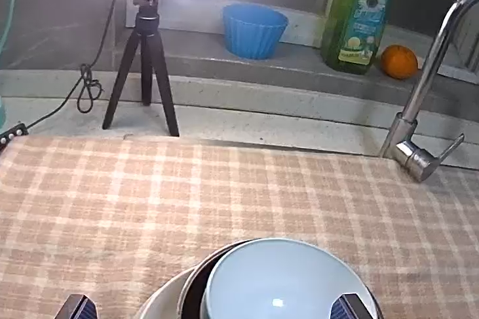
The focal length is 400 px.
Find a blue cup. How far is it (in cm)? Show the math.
Pixel: (255, 31)
Edge pixels: (223, 31), (284, 31)
Span in pixels = 284 - 223 = 61 px
Actual span ≈ 9.7 cm
Depth = focal length · actual span / span in pixels = 400 · 9.7 / 61 = 63.6 cm
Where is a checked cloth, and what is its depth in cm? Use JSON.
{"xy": [156, 204], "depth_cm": 44.5}
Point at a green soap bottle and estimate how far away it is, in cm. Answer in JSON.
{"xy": [360, 8], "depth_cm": 57.1}
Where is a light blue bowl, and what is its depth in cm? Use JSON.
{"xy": [274, 316], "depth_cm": 22.9}
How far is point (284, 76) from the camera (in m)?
0.64
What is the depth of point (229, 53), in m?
0.65
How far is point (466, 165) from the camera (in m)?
0.66
